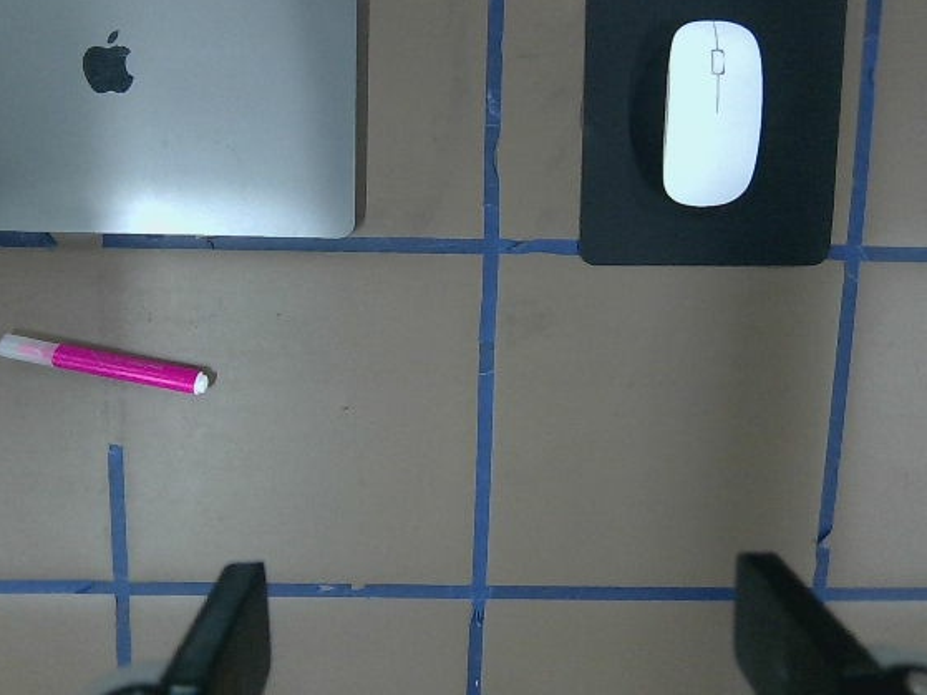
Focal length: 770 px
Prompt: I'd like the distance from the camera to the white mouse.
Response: 0.467 m

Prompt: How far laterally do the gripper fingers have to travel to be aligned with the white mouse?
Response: right: 0.153 m

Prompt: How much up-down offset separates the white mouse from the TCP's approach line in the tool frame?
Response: up: 0.143 m

